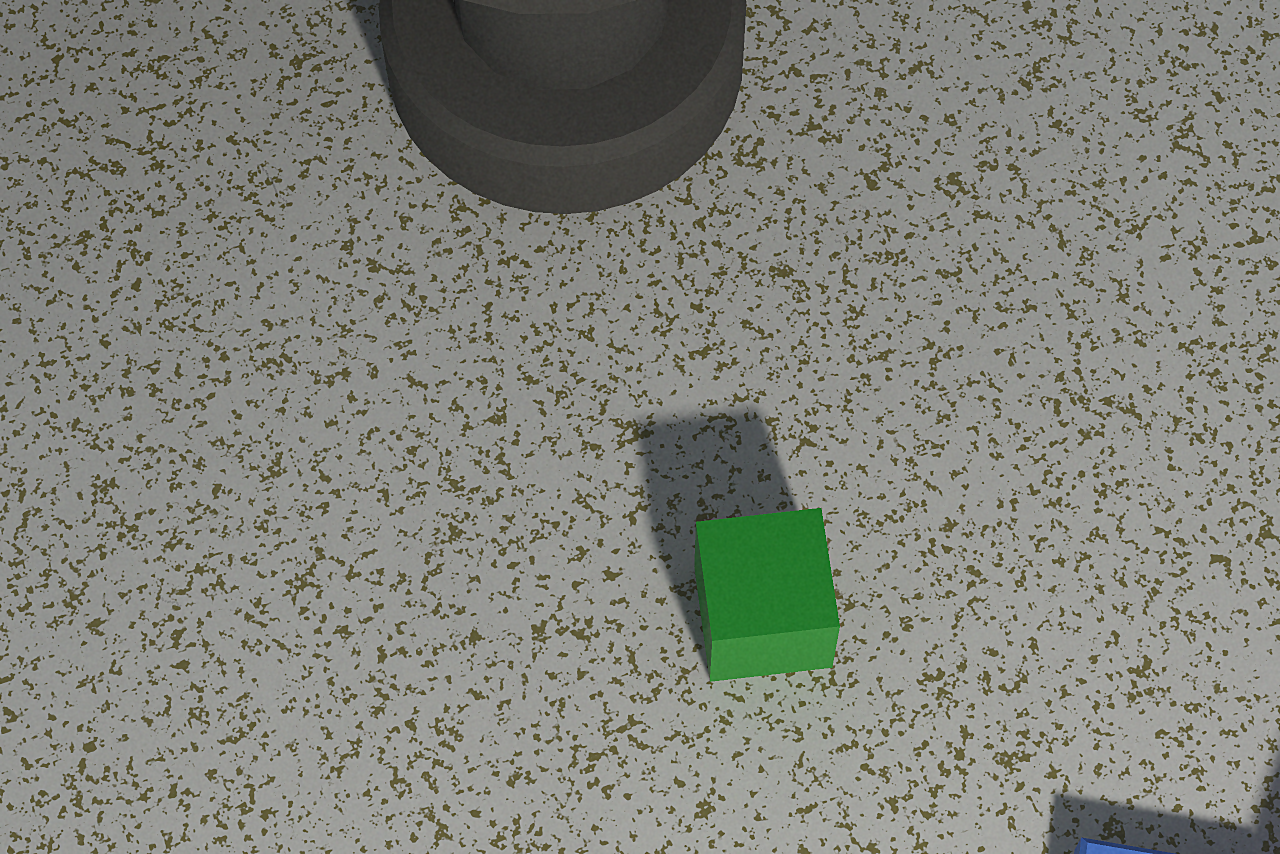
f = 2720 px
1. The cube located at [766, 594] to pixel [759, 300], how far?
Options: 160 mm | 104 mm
104 mm
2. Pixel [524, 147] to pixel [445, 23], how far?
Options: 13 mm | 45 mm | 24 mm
45 mm
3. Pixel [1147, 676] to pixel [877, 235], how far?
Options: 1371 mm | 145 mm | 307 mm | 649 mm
145 mm
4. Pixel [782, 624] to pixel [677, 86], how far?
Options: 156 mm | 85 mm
156 mm
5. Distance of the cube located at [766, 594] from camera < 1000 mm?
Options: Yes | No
Yes
